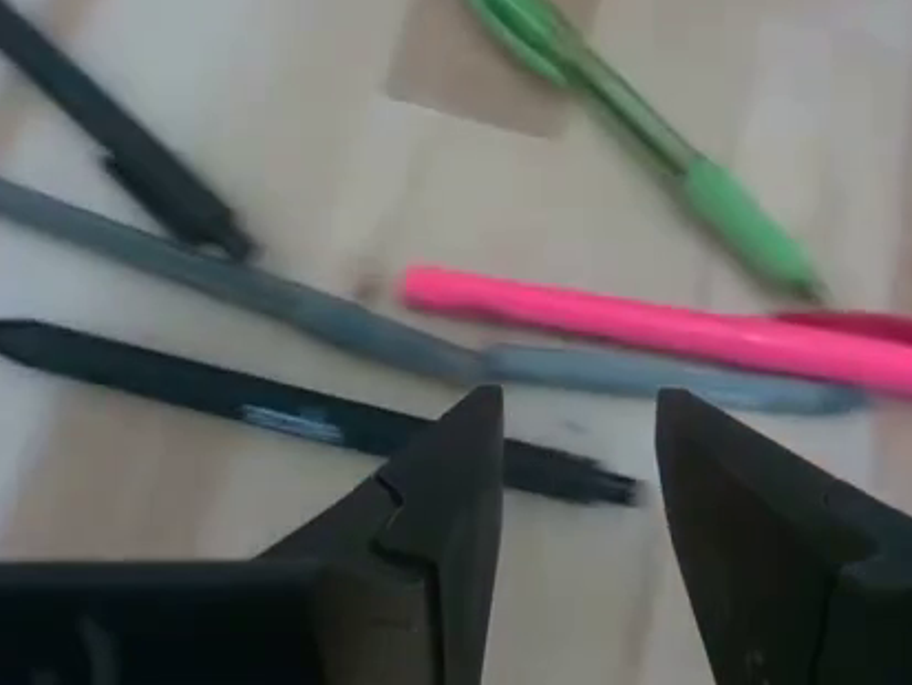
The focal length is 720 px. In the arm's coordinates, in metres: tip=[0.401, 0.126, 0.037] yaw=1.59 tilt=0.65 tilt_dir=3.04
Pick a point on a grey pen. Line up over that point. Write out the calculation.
Grey pen: at (204, 268)
Where the gripper would land: (542, 441)
Error right in the picture ≈ -0.073 m
Error up in the picture ≈ 0.035 m
Picture right, in the arm's axes = (cos(yaw), sin(yaw)) = (cos(1.59), sin(1.59)) = (-0.019, 1.000)
Picture up, in the arm's axes = (-sin(yaw), cos(yaw)) = (-1.000, -0.019)
Move = error right × picture right + error up × picture up = -0.073 × (-0.019, 1.000) + 0.035 × (-1.000, -0.019) = (-0.034, -0.074) m
New position = tip + move = (0.401, 0.126) + (-0.034, -0.074) = (0.367, 0.052) m
Length of the move = √((-0.034)² + (-0.074)²) = 0.081 m
Lined up already (within 0.02 m)? 0.081 ≥ 0.02, so no
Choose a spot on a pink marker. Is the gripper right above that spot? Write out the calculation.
Pink marker: at (692, 332)
Where the gripper would land: (542, 441)
Error right in the picture ≈ 0.033 m
Error up in the picture ≈ 0.023 m
Picture right, in the arm's axes = (cos(yaw), sin(yaw)) = (cos(1.59), sin(1.59)) = (-0.019, 1.000)
Picture up, in the arm's axes = (-sin(yaw), cos(yaw)) = (-1.000, -0.019)
Move = error right × picture right + error up × picture up = 0.033 × (-0.019, 1.000) + 0.023 × (-1.000, -0.019) = (-0.024, 0.033) m
New position = tip + move = (0.401, 0.126) + (-0.024, 0.033) = (0.377, 0.159) m
Length of the move = √((-0.024)² + 0.033²) = 0.041 m
Lined up (within 0.02 m)? 0.041 ≥ 0.02, so no
